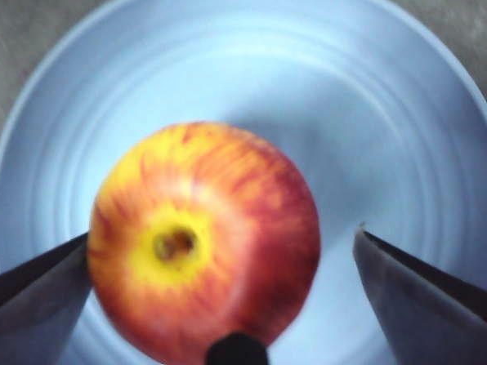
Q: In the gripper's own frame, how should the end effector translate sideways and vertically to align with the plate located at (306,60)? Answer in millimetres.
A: You'd move 34 millimetres to the right and 57 millimetres up.
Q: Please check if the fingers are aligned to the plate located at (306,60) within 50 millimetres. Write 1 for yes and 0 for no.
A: 0
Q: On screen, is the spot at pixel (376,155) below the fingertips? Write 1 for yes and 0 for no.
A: 0.
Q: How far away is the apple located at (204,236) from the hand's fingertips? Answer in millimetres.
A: About 40 millimetres straight-line.
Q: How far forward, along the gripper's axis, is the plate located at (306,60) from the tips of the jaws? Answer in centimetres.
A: 5.8 centimetres in the pointing direction.
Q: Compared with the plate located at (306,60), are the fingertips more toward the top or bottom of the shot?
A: The fingertips are nearer the bottom of the shot than the plate located at (306,60).
